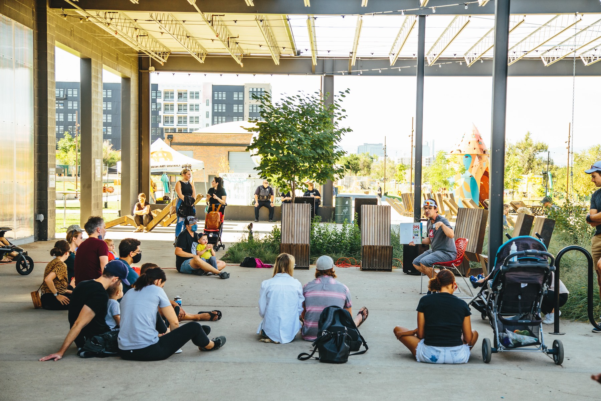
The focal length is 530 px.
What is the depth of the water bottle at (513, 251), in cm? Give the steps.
Endpoints: (513, 241), (513, 261)
Real span ≈ 21.7 cm
Span in pixels = 261 − 241 = 20 px
Depth = focal length × real span / span in pixels = 530 × 21.7 / 20 = 575.0 cm
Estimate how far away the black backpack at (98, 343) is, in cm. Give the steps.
Endpoints: (77, 352), (118, 348)
Real span ≈ 39.7 cm
Span in pixels = √((118 − 77)² + (352 − 348)²) = 41 px
Depth = focal length × real span / span in pixels = 530 × 39.7 / 41 = 513.2 cm
